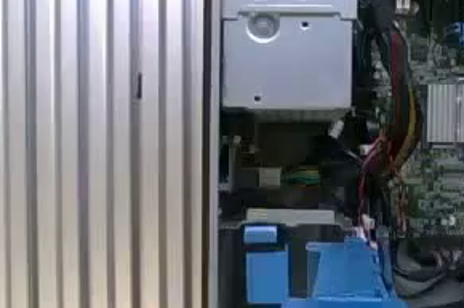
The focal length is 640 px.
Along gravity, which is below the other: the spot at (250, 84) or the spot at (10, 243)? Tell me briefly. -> Of the spot at (250, 84) and the spot at (10, 243), the spot at (10, 243) is lower.
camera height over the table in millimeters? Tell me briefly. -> The camera is 460 millimeters above the table.
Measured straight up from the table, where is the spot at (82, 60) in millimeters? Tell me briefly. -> Relative to the table, the height of the spot at (82, 60) is 0 millimeters.
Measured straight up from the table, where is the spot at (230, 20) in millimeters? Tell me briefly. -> Measured up from the table, the spot at (230, 20) is at 153 millimeters.
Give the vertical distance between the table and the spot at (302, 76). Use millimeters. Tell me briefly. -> The spot at (302, 76) is 152 millimeters above the table.
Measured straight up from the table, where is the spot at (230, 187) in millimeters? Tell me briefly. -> The spot at (230, 187) is 126 millimeters above the table.
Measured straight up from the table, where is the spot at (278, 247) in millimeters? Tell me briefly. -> The spot at (278, 247) is 138 millimeters above the table.
